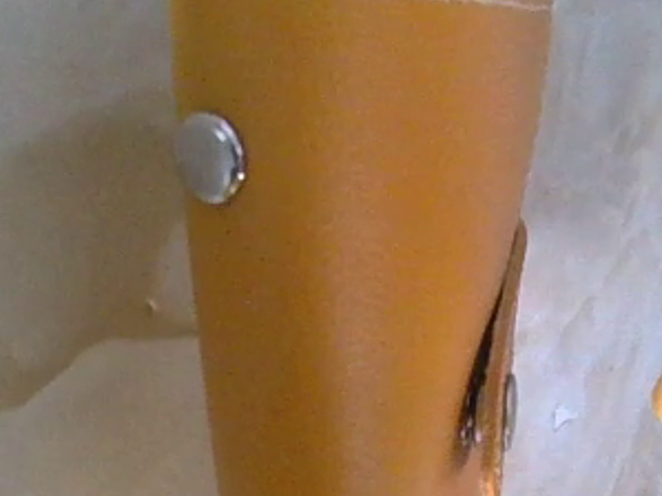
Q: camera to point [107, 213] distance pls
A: 0.09 metres
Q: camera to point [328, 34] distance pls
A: 0.06 metres
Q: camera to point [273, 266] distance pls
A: 0.07 metres
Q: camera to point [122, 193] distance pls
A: 0.09 metres
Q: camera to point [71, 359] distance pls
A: 0.09 metres
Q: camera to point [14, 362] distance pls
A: 0.08 metres
